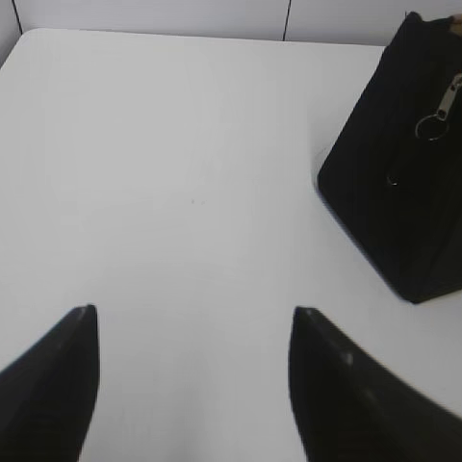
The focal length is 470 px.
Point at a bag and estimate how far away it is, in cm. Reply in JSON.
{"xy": [405, 175], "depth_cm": 36.2}
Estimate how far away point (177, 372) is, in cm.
34.3
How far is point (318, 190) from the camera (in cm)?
48.2
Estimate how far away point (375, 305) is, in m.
0.387
